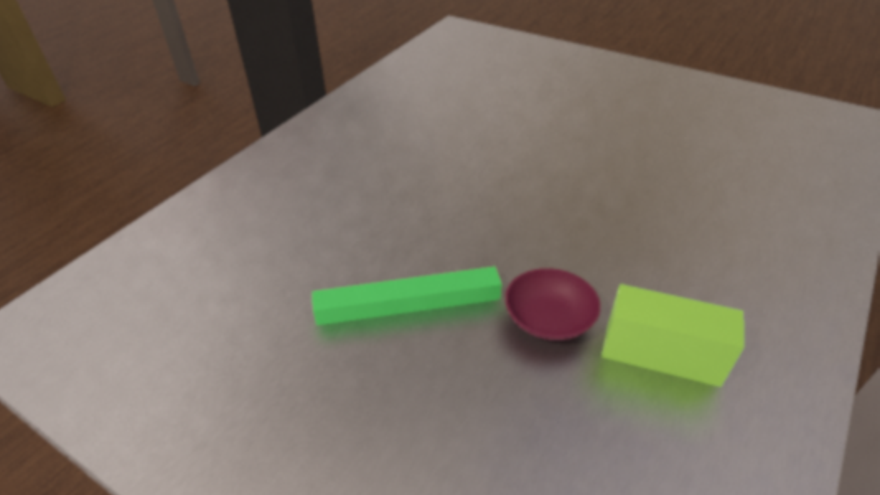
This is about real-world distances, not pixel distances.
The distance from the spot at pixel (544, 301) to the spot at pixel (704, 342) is 17.6 cm.
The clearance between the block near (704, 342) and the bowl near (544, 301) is 1.2 cm.
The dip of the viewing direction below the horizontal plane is 42 deg.
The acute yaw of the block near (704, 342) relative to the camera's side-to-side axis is 19 deg.
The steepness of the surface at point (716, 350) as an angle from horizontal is 89 deg.
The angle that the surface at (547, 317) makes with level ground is 0 deg.
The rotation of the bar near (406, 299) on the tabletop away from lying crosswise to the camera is 11 deg.
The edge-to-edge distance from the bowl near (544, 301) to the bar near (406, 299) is 0.9 cm.
